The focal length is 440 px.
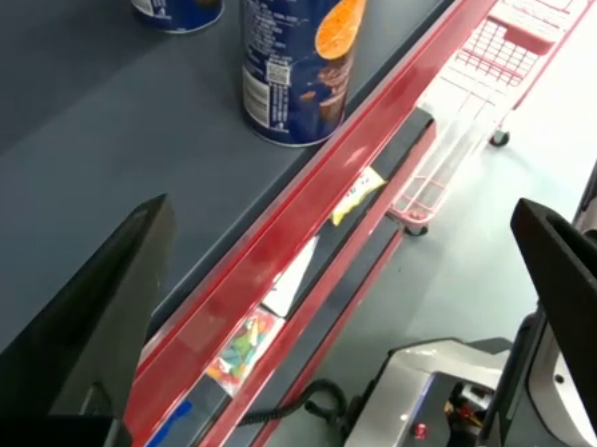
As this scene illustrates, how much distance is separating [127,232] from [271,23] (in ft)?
0.482

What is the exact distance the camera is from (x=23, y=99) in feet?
0.915

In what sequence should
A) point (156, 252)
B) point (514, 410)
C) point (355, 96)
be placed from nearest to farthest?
point (156, 252) < point (355, 96) < point (514, 410)

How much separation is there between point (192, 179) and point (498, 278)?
4.122 ft

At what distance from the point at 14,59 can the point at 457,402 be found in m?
0.982

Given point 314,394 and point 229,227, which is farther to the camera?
point 314,394

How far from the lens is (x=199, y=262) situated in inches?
9.09

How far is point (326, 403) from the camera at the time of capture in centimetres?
103.8

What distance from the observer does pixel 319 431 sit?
99.7cm

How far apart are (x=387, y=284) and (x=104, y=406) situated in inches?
47.16

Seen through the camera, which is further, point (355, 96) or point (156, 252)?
point (355, 96)

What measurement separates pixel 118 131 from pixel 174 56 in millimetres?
73

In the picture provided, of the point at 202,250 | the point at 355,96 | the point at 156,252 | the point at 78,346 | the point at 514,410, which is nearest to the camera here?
the point at 78,346

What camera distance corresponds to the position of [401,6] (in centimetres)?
34.8

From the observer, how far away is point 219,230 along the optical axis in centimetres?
24.1

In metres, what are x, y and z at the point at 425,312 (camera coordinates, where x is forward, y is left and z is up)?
(1.216, -0.355, -0.252)

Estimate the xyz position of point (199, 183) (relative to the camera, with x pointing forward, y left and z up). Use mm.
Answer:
(256, 57, 23)

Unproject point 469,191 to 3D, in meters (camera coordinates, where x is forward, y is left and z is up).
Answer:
(1.469, -0.578, 0.108)

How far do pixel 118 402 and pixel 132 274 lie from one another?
26 millimetres

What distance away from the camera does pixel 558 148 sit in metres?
1.643

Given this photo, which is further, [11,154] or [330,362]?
[330,362]

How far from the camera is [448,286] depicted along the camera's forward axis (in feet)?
4.157

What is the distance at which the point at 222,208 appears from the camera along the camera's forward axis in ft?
0.812
